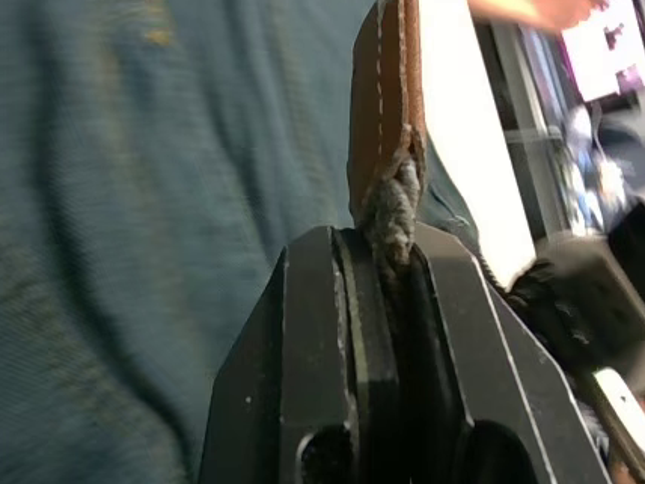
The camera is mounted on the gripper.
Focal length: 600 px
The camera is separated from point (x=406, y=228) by 3.0 in.
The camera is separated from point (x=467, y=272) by 2.8 in.
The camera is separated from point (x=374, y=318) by 2.7 in.
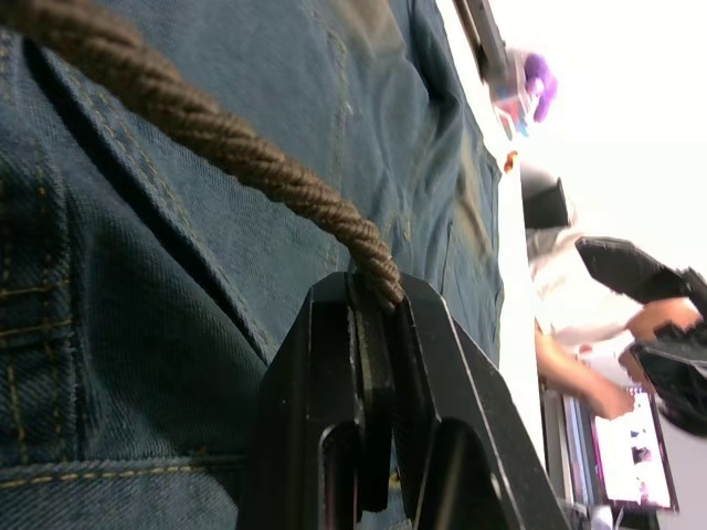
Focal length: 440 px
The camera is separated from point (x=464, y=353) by 2.6 in.
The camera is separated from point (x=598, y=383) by 35.8 in.
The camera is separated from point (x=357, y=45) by 10.3 in.
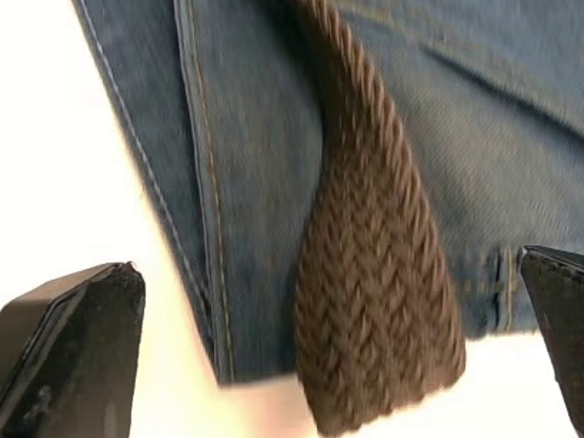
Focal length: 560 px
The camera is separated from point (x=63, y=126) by 6.9 in.
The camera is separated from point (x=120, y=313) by 3.6 in.
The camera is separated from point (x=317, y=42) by 5.7 in.
